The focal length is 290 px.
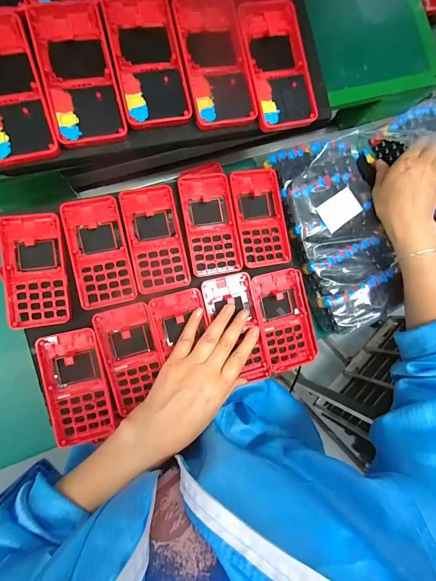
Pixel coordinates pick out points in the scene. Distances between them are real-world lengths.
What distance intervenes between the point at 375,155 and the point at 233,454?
0.50 meters

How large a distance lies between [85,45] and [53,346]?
12.03 inches

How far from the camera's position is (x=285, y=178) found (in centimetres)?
41.7

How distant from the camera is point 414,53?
38.8 centimetres

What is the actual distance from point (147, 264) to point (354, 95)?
337 mm

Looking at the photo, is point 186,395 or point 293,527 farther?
point 186,395

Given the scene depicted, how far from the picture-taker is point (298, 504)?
0.780 ft

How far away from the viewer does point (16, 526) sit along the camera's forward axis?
0.939 ft

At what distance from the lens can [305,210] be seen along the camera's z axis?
41.4cm

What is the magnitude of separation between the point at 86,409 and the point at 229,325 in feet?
0.62

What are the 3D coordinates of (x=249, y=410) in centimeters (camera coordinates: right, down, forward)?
(4.3, 16.9, 41.7)

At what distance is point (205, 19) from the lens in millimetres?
294

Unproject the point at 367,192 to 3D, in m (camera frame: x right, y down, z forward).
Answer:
(0.232, -0.153, 0.461)

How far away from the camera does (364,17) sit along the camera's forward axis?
374 millimetres

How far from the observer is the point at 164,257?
352 millimetres

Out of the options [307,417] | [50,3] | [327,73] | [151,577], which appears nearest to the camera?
[151,577]

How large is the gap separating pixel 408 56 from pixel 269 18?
0.21 m

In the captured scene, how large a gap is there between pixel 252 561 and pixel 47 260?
0.33 metres

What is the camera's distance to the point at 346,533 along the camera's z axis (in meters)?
0.22

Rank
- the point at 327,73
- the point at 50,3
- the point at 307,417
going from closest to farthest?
the point at 50,3 < the point at 327,73 < the point at 307,417

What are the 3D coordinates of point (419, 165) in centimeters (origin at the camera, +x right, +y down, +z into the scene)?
(27.0, -16.9, 40.0)

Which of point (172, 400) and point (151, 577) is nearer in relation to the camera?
point (151, 577)

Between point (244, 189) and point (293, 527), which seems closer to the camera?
point (293, 527)
